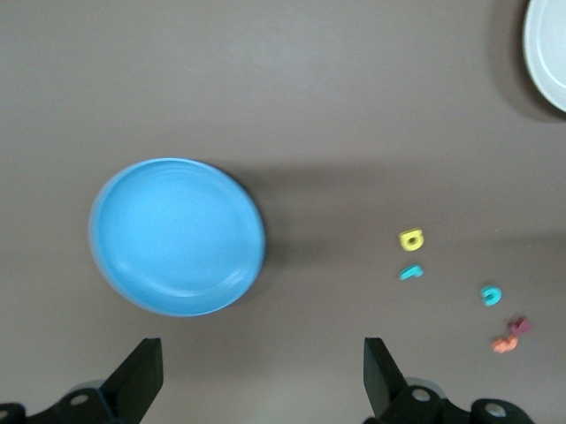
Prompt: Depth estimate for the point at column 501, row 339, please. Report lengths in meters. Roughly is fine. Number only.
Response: 0.48

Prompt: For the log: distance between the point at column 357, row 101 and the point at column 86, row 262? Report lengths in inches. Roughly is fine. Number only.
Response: 15

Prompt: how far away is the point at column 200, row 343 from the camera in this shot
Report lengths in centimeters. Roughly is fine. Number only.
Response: 47

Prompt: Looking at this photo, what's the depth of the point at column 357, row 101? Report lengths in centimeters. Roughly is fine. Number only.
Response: 38

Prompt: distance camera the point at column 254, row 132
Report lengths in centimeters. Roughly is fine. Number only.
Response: 39

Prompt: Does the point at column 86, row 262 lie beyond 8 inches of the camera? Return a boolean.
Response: true

